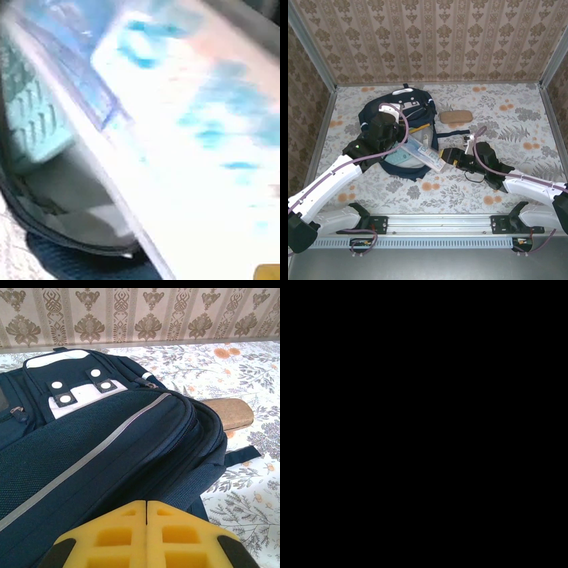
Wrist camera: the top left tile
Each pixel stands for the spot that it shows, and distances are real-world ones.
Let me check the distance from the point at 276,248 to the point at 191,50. 7.1 centimetres
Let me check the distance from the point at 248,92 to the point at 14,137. 20.0 centimetres
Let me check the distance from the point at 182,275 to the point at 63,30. 12.1 centimetres
